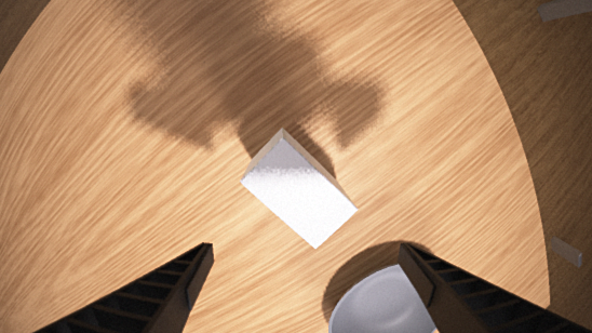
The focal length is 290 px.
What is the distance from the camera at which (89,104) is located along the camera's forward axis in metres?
0.210

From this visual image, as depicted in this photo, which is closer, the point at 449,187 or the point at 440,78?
the point at 440,78

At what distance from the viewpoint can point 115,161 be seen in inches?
8.77

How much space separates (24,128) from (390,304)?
44.1 centimetres

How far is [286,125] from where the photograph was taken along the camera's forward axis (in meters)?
0.225

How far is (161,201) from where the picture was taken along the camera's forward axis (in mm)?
233

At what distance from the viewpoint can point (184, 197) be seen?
0.233m

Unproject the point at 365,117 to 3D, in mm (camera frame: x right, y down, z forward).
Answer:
(57, -40, 227)

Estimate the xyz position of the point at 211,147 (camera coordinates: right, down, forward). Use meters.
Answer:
(-0.069, -0.015, 0.226)

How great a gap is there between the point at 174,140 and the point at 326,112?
128 millimetres

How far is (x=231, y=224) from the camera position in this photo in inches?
9.47

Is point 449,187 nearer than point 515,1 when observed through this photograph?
Yes

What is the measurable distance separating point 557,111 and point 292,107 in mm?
1624

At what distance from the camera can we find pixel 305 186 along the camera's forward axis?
16.5cm

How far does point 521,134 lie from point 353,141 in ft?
4.286

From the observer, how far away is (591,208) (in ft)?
3.911
